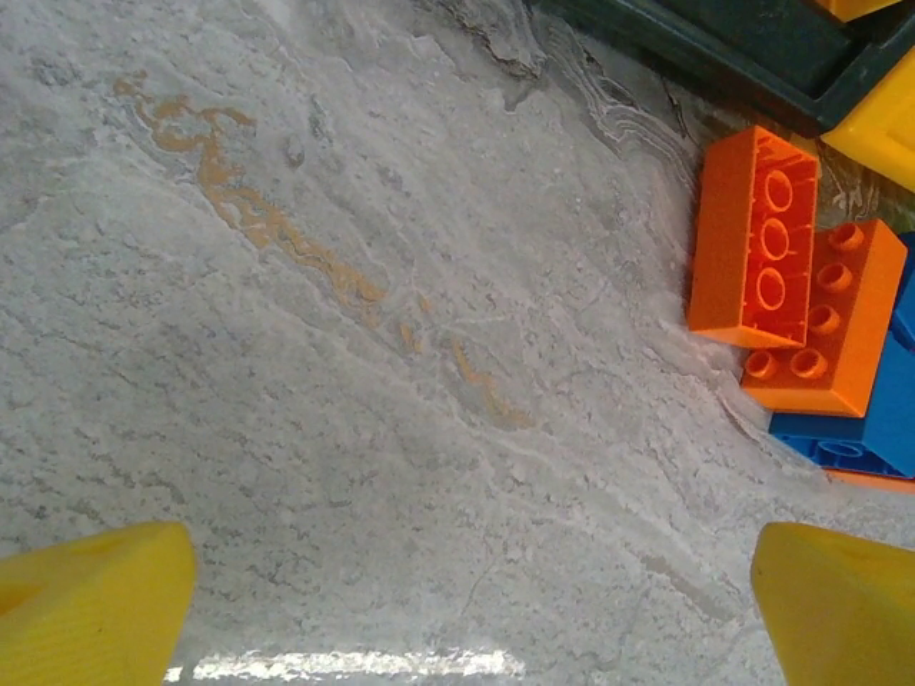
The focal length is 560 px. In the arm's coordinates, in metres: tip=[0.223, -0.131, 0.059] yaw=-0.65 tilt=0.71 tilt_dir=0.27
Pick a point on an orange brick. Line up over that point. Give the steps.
Orange brick: at (824, 378)
Where the gripper would land: (380, 506)
Error right in the picture ≈ 0.129 m
Error up in the picture ≈ 0.032 m
Picture right, in the arm's axes = (cos(yaw), sin(yaw)) = (cos(-0.65), sin(-0.65)) = (0.796, -0.605)
Picture up, in the arm's axes = (-sin(yaw), cos(yaw)) = (0.605, 0.796)
Move = error right · picture right + error up · picture up = 0.129 · (0.796, -0.605) + 0.032 · (0.605, 0.796) = (0.122, -0.053) m
Target = tip + move = (0.223, -0.131) + (0.122, -0.053) = (0.345, -0.184) m
Distance to move = √(0.122² + (-0.053)²) = 0.133 m
Lined up already (within 0.02 m)? 0.133 ≥ 0.02, so no
